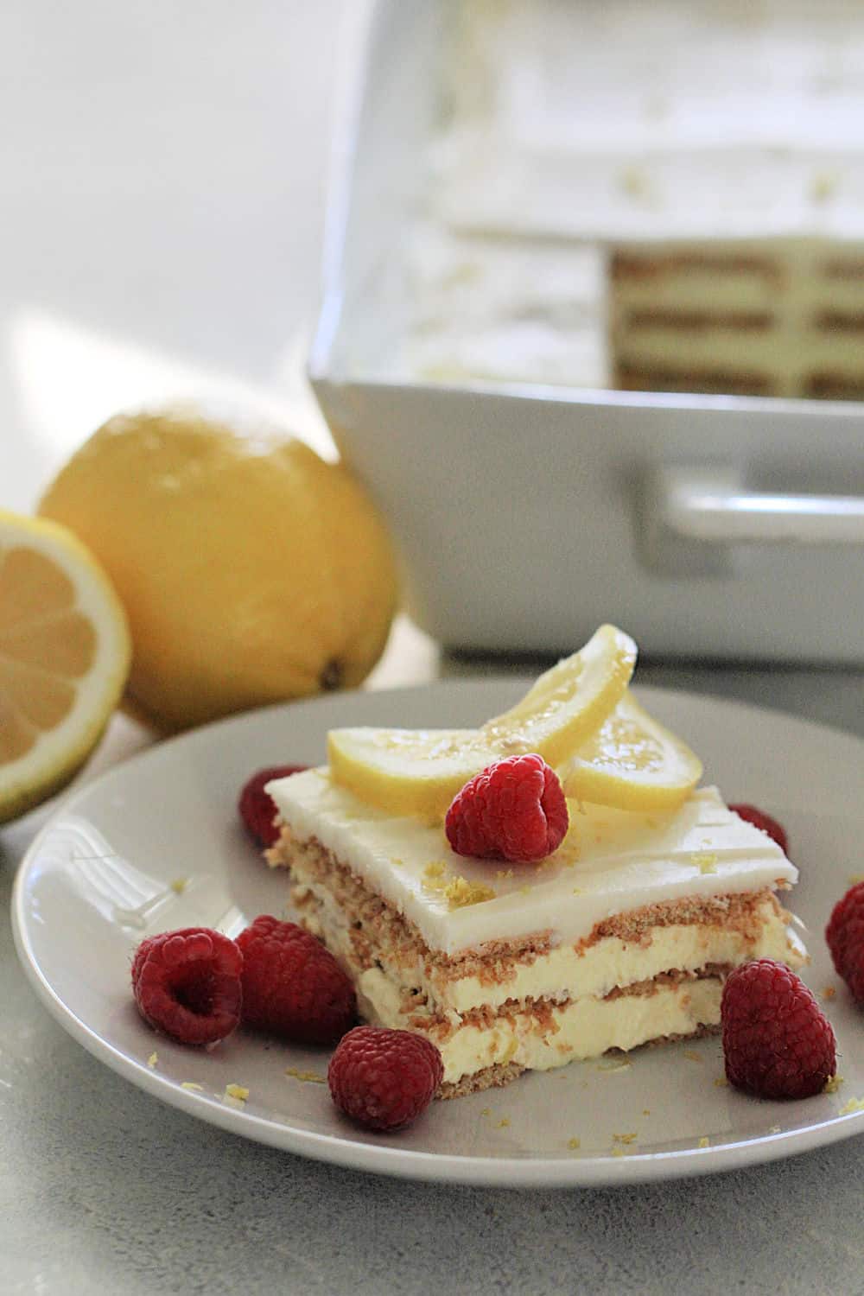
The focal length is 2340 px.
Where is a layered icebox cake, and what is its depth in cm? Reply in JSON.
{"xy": [536, 924], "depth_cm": 38.0}
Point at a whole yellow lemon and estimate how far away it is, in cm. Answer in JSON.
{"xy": [228, 562], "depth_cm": 47.3}
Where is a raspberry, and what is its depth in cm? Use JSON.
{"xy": [775, 1033], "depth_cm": 36.5}
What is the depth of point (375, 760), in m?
0.403
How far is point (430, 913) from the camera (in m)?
0.373
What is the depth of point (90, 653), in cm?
45.6
